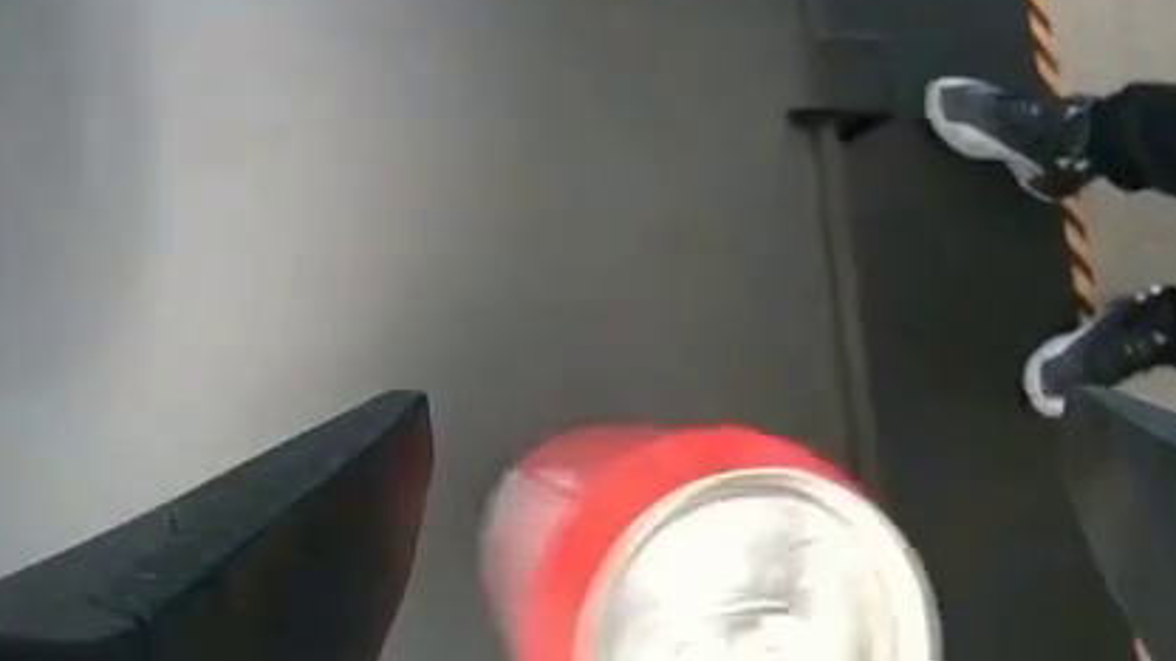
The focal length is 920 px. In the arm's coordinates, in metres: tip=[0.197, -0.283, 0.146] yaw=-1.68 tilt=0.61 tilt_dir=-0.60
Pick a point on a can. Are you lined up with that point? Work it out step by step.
Can: at (699, 572)
Where the gripper would land, going straight down: (668, 437)
Error right in the picture ~ 0.003 m
Error up in the picture ~ -0.019 m
Picture right, in the arm's axes = (cos(yaw), sin(yaw)) = (cos(-1.68), sin(-1.68)) = (-0.109, -0.994)
Picture up, in the arm's axes = (-sin(yaw), cos(yaw)) = (0.994, -0.109)
Move = error right * picture right + error up * picture up = 0.003 * (-0.109, -0.994) + (-0.019) * (0.994, -0.109) = (-0.019, -0.001) m
Goal = tip + move = (0.197, -0.283) + (-0.019, -0.001) = (0.178, -0.284) m
Distance to move = sqrt((-0.019)**2 + (-0.001)**2) = 0.019 m
Lined up (within 0.02 m)? 0.019 < 0.02, so yes
